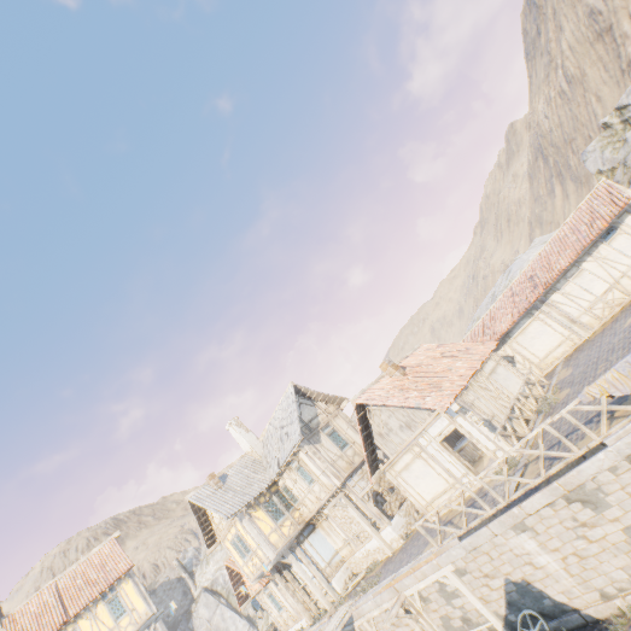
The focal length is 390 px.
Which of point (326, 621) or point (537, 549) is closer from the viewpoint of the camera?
point (537, 549)

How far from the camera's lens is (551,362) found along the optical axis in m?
22.0

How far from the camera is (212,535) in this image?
24.1 meters

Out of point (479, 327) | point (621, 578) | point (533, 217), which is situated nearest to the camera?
point (621, 578)

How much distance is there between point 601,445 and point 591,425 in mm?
1692

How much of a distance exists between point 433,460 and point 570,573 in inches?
246

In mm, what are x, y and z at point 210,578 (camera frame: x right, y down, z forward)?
(-15765, 39054, 56652)

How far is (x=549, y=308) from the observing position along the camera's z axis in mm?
21350

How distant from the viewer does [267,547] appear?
2124 centimetres

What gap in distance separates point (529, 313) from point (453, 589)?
1431 cm

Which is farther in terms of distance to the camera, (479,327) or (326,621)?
(479,327)

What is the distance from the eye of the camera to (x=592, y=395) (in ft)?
32.3

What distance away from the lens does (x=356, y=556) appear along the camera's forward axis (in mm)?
22052

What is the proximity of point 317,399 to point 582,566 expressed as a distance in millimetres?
15315

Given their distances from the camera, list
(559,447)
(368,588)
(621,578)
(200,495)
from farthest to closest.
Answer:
1. (200,495)
2. (368,588)
3. (559,447)
4. (621,578)

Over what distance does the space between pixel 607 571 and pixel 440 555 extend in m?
4.76

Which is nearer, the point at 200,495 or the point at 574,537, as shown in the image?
the point at 574,537

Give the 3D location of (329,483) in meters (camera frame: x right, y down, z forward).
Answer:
(0.70, 9.08, 21.09)

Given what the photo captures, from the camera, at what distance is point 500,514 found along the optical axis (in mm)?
12258

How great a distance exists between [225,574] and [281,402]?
47202 millimetres

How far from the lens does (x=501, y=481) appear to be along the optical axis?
1454 cm

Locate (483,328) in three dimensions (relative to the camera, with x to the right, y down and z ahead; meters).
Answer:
(10.52, 0.83, 25.35)

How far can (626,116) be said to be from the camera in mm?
25585
